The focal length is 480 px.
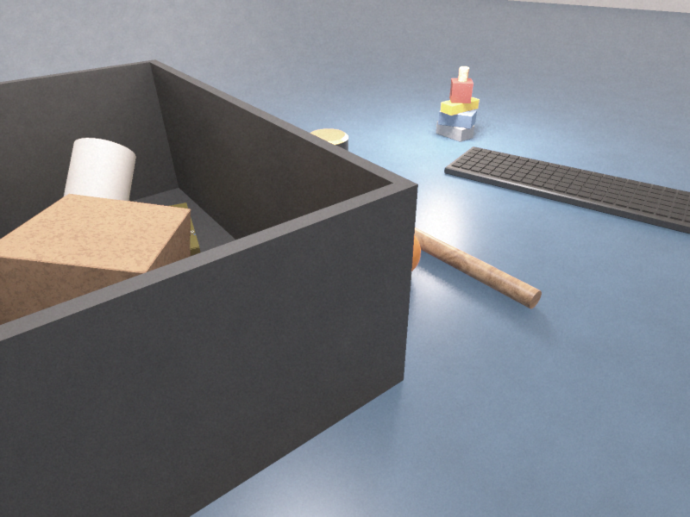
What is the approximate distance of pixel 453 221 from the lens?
0.765 meters

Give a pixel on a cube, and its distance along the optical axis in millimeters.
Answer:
(461, 91), 1011 millimeters

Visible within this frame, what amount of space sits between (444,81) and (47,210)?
130.1 cm

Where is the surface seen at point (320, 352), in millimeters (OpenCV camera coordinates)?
(-20, 77, 390)

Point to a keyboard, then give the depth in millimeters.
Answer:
(577, 187), 819 millimeters

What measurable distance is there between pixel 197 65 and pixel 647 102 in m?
1.439

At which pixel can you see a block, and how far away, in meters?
[458,119], 1.038 meters

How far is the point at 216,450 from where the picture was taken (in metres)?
0.365

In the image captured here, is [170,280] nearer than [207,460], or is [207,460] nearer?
[170,280]

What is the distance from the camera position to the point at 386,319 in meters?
0.427

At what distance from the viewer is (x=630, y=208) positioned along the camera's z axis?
29.90 inches

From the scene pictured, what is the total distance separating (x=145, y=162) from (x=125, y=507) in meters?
0.622

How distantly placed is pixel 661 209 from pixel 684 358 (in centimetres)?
33.0

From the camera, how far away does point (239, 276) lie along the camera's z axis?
1.000ft

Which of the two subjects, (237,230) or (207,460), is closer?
(207,460)

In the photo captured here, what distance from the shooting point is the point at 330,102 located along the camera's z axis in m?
1.323

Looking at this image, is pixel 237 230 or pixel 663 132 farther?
pixel 663 132

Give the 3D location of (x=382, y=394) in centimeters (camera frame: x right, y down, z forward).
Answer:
(3.7, 13.5, 47.9)

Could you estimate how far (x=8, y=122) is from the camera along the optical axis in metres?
0.681

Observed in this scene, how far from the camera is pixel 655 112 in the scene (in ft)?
3.938
